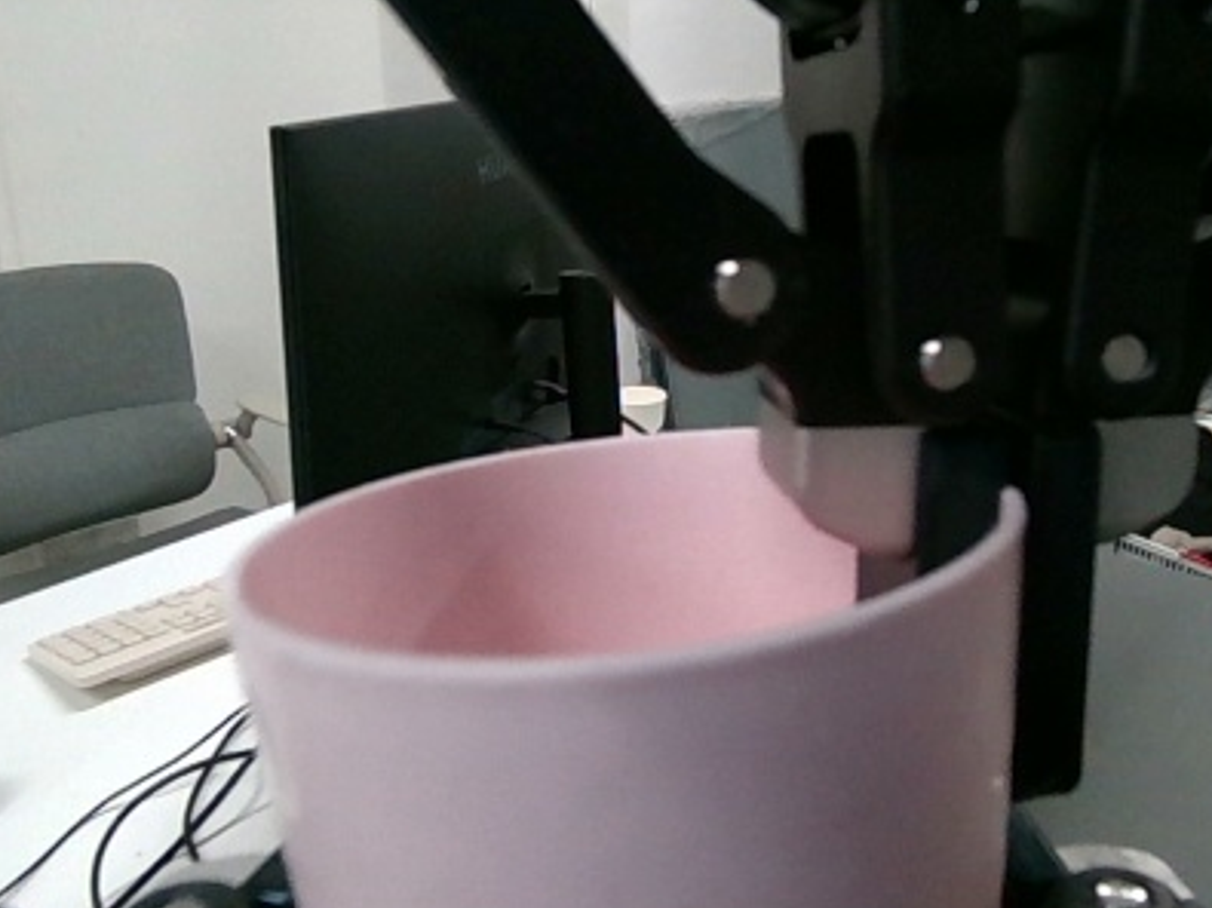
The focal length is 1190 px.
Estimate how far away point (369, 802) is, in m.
0.09
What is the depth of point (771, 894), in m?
0.09
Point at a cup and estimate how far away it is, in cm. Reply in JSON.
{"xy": [642, 805], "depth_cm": 8.5}
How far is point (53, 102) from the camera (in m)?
2.05
